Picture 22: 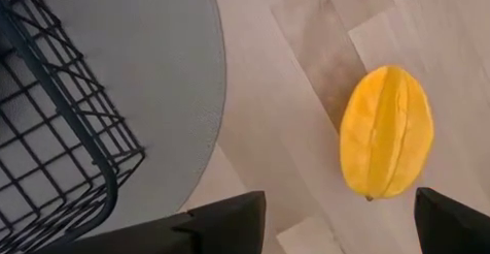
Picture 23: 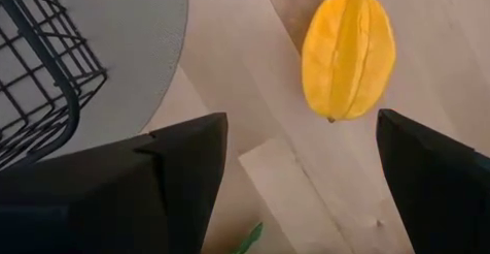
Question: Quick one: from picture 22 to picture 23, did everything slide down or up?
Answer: Up

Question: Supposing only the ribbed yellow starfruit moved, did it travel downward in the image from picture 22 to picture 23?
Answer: No

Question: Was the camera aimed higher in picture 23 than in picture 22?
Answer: No

